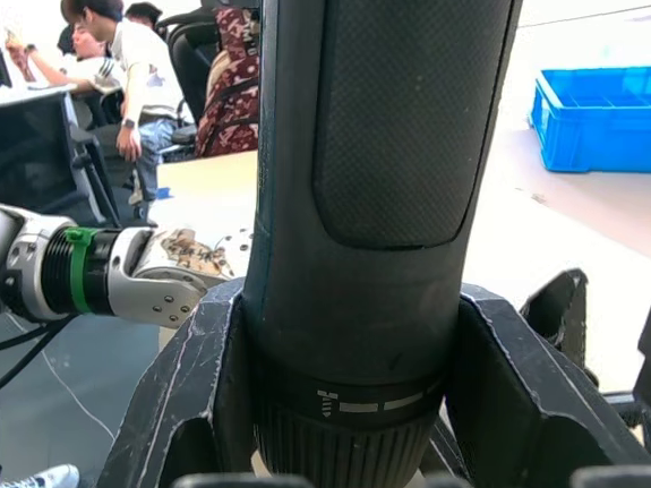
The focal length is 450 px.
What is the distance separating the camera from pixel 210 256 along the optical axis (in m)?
0.29

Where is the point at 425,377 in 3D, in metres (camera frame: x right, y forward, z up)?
(0.016, 0.074, -0.022)

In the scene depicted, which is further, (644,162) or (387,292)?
(644,162)

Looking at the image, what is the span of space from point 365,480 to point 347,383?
0.082ft

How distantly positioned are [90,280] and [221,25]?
0.74 meters

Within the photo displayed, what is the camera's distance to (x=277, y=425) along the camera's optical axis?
7.9cm

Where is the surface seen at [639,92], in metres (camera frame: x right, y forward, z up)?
(0.488, 0.697, 0.236)

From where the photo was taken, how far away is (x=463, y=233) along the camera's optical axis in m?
0.07

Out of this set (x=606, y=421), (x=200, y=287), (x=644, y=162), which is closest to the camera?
(x=606, y=421)

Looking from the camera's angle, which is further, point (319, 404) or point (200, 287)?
point (200, 287)

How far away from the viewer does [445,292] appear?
0.07 meters

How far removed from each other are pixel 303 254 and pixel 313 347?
0.01 metres

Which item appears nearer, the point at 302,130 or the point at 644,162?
the point at 302,130

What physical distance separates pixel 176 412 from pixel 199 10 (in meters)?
0.98

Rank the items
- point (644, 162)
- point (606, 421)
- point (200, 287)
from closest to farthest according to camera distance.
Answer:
point (606, 421) → point (200, 287) → point (644, 162)

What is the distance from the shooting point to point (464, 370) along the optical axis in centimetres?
7.7

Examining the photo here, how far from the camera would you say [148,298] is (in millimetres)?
271

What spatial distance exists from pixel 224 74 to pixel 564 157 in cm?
62.3

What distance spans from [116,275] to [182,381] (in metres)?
0.23

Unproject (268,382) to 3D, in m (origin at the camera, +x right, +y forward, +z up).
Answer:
(-0.010, 0.076, -0.024)

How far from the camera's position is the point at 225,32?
2.787 feet

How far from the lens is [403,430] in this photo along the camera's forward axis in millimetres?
77

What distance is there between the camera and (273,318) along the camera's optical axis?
70 mm
